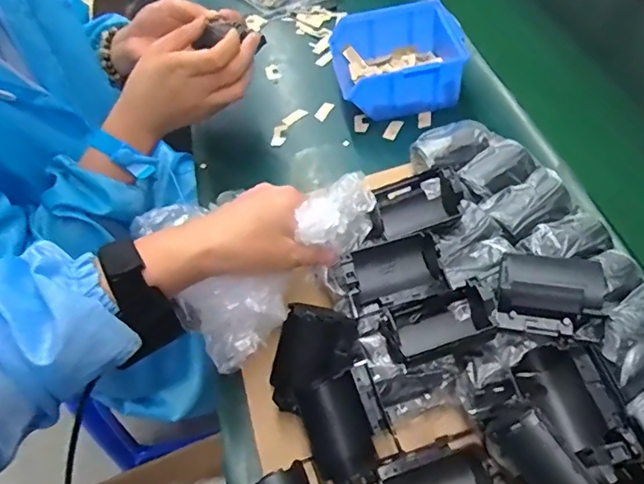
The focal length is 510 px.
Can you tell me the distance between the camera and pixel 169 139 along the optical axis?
834 mm

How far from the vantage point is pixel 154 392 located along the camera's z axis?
0.757 metres

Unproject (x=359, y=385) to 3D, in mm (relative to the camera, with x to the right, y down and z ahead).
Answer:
(25, 96, 339)

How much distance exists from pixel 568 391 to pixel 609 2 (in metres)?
1.096

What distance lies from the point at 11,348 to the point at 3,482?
1063 mm

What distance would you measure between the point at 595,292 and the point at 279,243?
209mm

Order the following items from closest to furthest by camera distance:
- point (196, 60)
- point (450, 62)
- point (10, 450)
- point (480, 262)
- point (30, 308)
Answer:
1. point (30, 308)
2. point (10, 450)
3. point (480, 262)
4. point (196, 60)
5. point (450, 62)

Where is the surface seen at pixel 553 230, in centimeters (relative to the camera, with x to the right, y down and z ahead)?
(17.9, -0.9, 39.0)

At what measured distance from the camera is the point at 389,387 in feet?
1.136

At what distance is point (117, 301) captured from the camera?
31.5 cm

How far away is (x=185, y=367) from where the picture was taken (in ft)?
2.363

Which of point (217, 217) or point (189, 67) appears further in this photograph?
point (189, 67)

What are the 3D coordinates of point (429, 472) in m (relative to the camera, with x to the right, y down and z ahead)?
(0.069, 0.147, 0.324)

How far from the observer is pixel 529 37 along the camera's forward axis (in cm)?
113.2

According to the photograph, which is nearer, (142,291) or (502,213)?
(142,291)

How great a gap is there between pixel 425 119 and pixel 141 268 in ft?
1.203

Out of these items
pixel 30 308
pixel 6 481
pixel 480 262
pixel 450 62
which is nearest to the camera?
pixel 30 308

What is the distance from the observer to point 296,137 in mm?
570

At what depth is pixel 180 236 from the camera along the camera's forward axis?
0.339 m

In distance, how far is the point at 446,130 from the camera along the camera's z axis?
475 millimetres

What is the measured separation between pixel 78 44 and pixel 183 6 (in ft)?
0.474

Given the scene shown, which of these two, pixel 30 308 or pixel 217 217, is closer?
pixel 30 308

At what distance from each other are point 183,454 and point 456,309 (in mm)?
684
